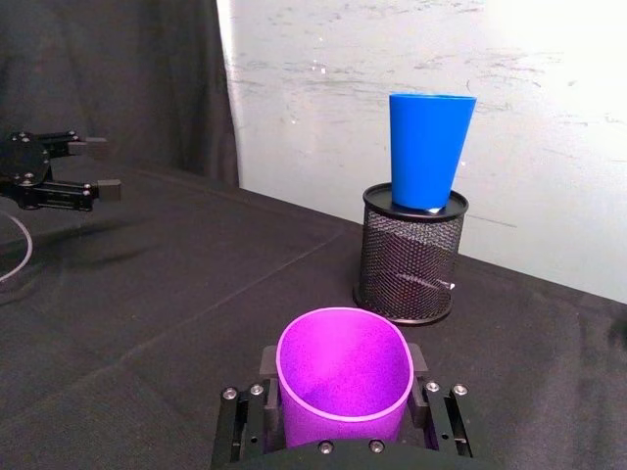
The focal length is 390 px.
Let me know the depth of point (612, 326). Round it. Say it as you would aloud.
thirty-three centimetres
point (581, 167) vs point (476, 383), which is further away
point (581, 167)
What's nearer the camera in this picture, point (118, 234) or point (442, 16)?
point (118, 234)
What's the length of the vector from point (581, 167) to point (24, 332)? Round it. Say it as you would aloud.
seventy-one centimetres
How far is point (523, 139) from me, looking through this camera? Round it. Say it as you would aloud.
sixty-one centimetres
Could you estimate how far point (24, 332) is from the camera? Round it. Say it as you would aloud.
thirty centimetres
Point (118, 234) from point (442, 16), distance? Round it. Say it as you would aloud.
sixty centimetres
